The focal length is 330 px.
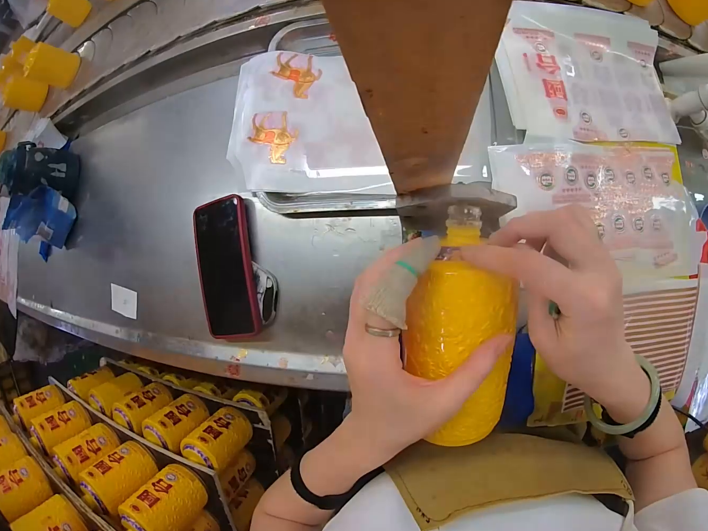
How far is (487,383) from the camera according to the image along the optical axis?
21.4 cm

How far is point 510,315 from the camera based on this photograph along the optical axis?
8.07 inches

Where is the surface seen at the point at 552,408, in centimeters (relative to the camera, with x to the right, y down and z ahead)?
(22.8, 17.3, 30.7)

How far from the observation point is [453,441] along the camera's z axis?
224 millimetres

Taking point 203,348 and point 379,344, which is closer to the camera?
point 379,344

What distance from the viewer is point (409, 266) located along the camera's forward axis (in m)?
0.19

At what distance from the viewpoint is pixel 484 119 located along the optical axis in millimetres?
317

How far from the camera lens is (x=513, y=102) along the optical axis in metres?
0.29

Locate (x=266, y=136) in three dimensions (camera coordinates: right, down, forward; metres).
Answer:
(-0.105, -0.149, 0.352)

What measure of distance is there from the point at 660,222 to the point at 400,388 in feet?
1.24

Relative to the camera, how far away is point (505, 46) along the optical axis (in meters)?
0.28

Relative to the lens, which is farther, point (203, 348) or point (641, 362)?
point (203, 348)

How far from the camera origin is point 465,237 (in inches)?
8.88

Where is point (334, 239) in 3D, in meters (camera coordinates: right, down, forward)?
(-0.022, -0.029, 0.360)

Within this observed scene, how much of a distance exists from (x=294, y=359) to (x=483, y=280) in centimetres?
25.7

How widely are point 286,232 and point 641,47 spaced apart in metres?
0.56

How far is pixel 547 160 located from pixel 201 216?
413mm

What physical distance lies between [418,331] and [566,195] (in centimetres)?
22.9

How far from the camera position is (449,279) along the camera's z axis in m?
0.20

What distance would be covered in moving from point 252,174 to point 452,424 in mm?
333
